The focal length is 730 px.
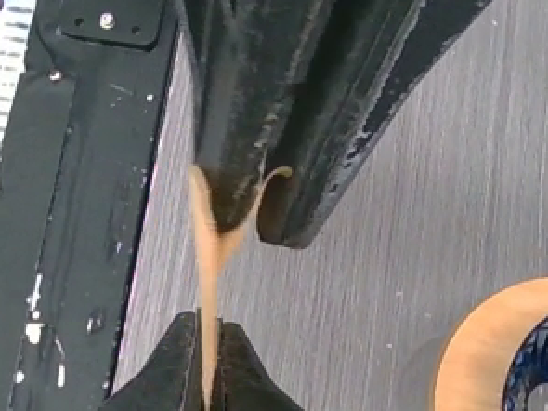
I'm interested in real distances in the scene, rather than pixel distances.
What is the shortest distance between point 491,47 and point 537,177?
0.097m

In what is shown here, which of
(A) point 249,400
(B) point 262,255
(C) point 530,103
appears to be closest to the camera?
(A) point 249,400

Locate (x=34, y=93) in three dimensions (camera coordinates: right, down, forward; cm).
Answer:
(-16.6, -7.7, 49.6)

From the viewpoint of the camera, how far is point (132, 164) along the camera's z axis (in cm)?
49.1

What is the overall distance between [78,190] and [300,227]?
0.376 metres

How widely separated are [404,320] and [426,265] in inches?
1.58

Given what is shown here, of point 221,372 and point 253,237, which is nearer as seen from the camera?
point 221,372

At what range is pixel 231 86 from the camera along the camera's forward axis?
110 millimetres

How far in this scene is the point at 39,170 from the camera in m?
0.485

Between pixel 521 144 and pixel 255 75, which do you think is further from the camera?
pixel 521 144

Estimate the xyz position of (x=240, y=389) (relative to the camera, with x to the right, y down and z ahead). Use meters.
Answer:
(-0.005, 0.026, 0.100)

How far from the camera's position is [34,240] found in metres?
0.475

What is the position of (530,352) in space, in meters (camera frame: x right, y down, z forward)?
(0.104, 0.060, 0.302)

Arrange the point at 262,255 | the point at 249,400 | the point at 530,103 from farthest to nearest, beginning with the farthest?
1. the point at 530,103
2. the point at 262,255
3. the point at 249,400

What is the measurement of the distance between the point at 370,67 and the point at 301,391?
38.2 centimetres

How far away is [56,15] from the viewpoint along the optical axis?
50.7 cm

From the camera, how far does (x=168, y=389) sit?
0.326 ft

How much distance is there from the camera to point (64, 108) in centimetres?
49.5

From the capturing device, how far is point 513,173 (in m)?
0.505

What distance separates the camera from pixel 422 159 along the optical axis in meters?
0.504

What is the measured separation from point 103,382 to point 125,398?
385mm

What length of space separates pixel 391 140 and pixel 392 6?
0.407 metres

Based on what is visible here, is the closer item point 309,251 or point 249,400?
point 249,400
